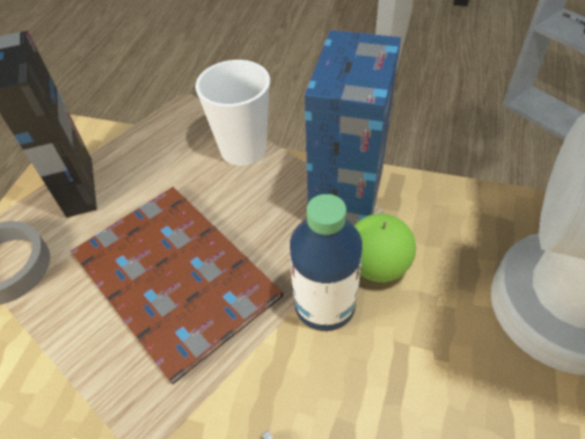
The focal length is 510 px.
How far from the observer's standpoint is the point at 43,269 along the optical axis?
543 mm

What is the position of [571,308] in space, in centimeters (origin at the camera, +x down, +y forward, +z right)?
(7.6, 43.4, 23.7)

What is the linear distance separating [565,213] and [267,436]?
28.7 centimetres

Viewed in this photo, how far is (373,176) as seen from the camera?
0.488 meters

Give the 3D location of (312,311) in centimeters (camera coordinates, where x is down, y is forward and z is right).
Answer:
(8.4, 46.5, 1.8)

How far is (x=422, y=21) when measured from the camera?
7.407ft

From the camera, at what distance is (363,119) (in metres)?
0.438

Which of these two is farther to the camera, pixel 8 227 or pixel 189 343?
pixel 8 227

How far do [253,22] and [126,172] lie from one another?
1874 millimetres

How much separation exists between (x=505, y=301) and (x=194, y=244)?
12.48 inches

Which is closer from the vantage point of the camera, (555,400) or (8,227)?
(555,400)

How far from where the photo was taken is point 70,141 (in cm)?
55.9

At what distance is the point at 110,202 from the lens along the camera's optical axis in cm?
60.8

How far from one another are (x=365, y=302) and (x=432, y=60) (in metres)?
1.796

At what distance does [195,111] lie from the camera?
0.705 m

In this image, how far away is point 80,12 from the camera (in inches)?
96.38
